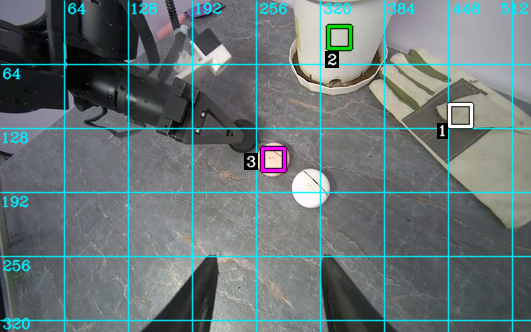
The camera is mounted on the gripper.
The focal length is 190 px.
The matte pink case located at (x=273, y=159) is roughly 0.05 metres across.
